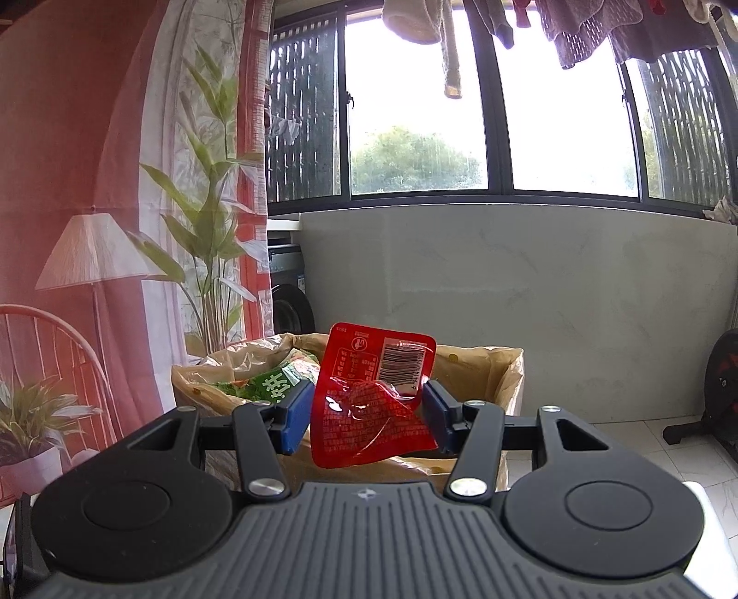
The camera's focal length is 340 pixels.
In this image, the depth of the surface at [246, 433] is roughly 3.0 inches.
The camera sees the surface at [549, 215] at a depth of 48.5 inches.
Straight-line distance, the surface at [457, 220] to the surface at [549, 215]: 15.4 inches.
Seen from the camera, of the surface at [164, 120] and the surface at [623, 216] the further one is the surface at [623, 216].
The photo places the surface at [457, 220] at a depth of 53.3 inches.
